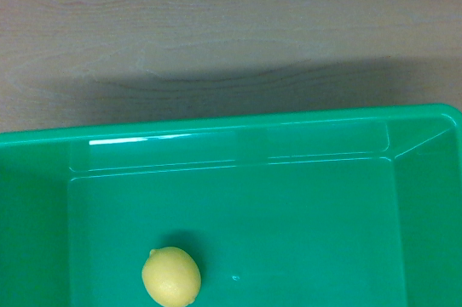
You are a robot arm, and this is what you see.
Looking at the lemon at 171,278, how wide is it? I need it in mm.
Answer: 59
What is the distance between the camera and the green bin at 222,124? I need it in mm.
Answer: 422
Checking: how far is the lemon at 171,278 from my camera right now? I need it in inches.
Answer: 19.2
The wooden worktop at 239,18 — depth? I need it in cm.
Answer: 56.2
